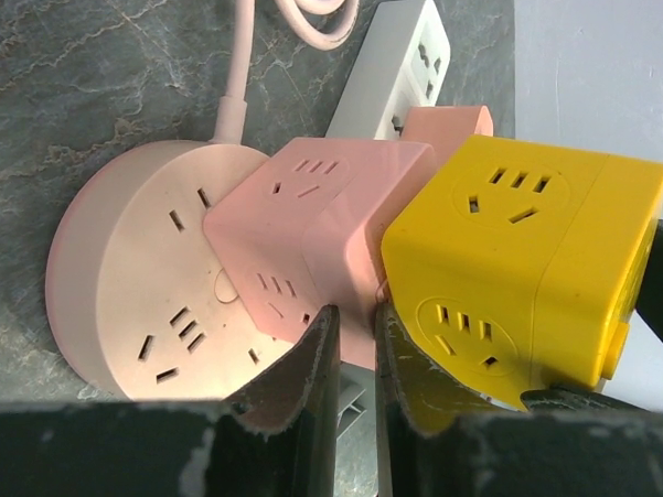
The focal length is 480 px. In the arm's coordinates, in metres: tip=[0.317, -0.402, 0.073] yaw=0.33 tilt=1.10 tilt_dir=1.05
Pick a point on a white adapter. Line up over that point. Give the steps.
White adapter: pixel (158, 337)
Where the gripper would land: (353, 313)
Gap right in the picture ≈ -0.037 m
Gap up in the picture ≈ -0.006 m
Picture right, in the arm's axes = (cos(yaw), sin(yaw)) = (cos(0.33), sin(0.33)) = (0.946, 0.324)
Picture up, in the arm's axes = (-sin(yaw), cos(yaw)) = (-0.324, 0.946)
Move = gap right × picture right + gap up × picture up = -0.037 × (0.946, 0.324) + (-0.006) × (-0.324, 0.946) = (-0.033, -0.018) m
New position = tip + move = (0.317, -0.402) + (-0.033, -0.018) = (0.284, -0.420) m
Distance to move = √((-0.033)² + (-0.018)²) = 0.038 m
Already lined up (within 0.02 m)? 0.038 ≥ 0.02, so no
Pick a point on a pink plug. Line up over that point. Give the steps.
Pink plug: pixel (298, 224)
Where the gripper would land: (353, 313)
Gap right in the picture ≈ -0.010 m
Gap up in the picture ≈ 0.029 m
Picture right, in the arm's axes = (cos(yaw), sin(yaw)) = (cos(0.33), sin(0.33)) = (0.946, 0.324)
Picture up, in the arm's axes = (-sin(yaw), cos(yaw)) = (-0.324, 0.946)
Move = gap right × picture right + gap up × picture up = -0.010 × (0.946, 0.324) + 0.029 × (-0.324, 0.946) = (-0.019, 0.024) m
New position = tip + move = (0.317, -0.402) + (-0.019, 0.024) = (0.298, -0.378) m
Distance to move = √((-0.019)² + 0.024²) = 0.031 m
Already lined up (within 0.02 m)? 0.031 ≥ 0.02, so no
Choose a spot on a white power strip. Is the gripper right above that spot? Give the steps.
White power strip: pixel (402, 64)
Where the gripper would land: (353, 313)
Gap right in the picture ≈ 0.122 m
Gap up in the picture ≈ 0.089 m
Picture right, in the arm's axes = (cos(yaw), sin(yaw)) = (cos(0.33), sin(0.33)) = (0.946, 0.324)
Picture up, in the arm's axes = (-sin(yaw), cos(yaw)) = (-0.324, 0.946)
Move = gap right × picture right + gap up × picture up = 0.122 × (0.946, 0.324) + 0.089 × (-0.324, 0.946) = (0.087, 0.124) m
New position = tip + move = (0.317, -0.402) + (0.087, 0.124) = (0.404, -0.278) m
Distance to move = √(0.087² + 0.124²) = 0.151 m
Lined up (within 0.02 m)? 0.151 ≥ 0.02, so no
